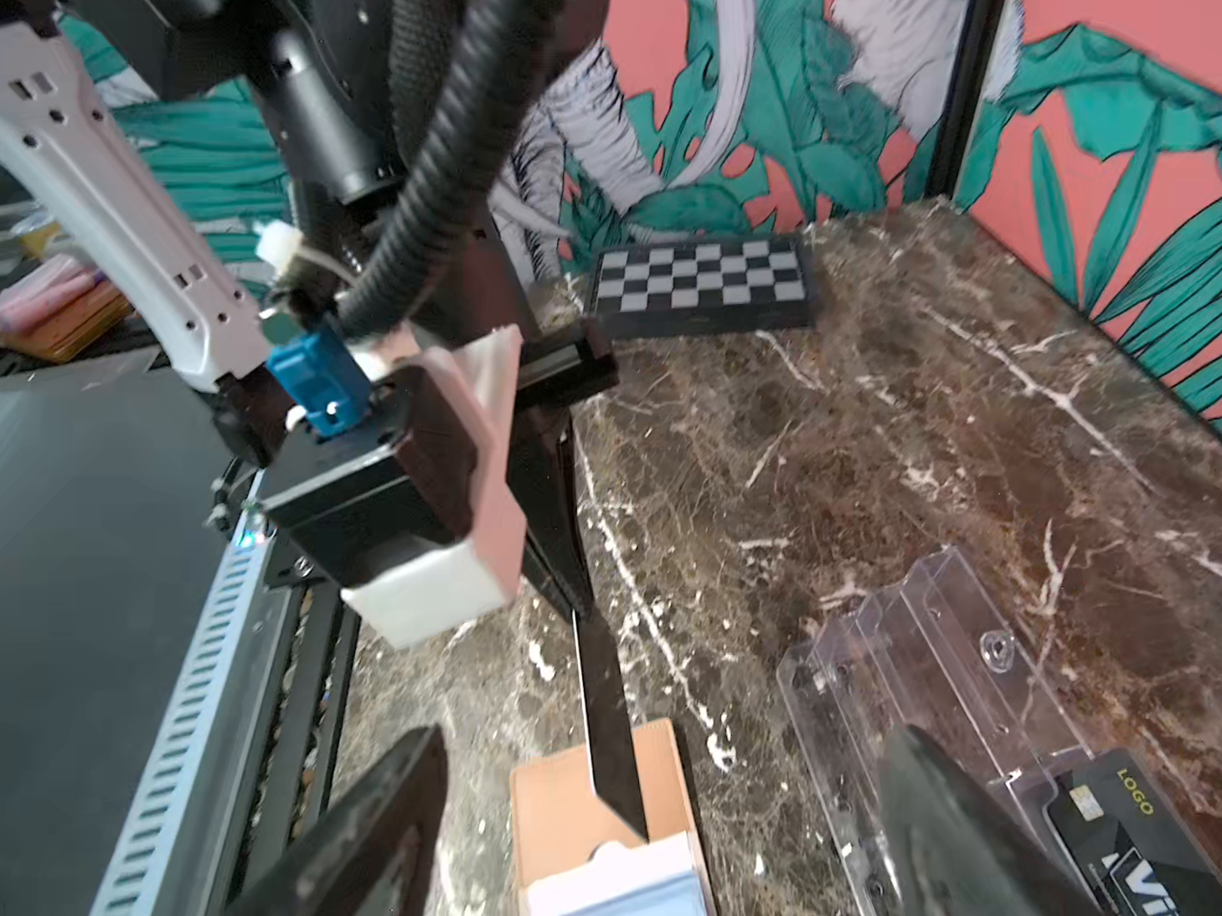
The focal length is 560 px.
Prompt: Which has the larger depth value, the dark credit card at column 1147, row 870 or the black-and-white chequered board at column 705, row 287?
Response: black-and-white chequered board

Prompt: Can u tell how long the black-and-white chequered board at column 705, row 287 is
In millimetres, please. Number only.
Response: 235

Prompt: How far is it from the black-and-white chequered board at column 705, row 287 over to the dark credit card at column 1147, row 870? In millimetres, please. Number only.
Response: 513

